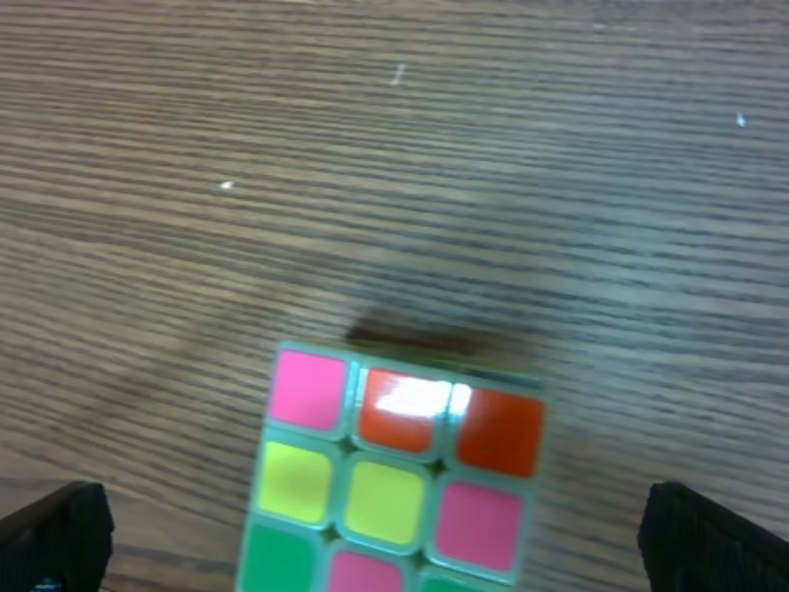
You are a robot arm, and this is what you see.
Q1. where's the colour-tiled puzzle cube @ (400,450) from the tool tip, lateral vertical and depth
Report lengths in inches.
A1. 0.3 in right, 0.0 in up and 0.6 in forward.

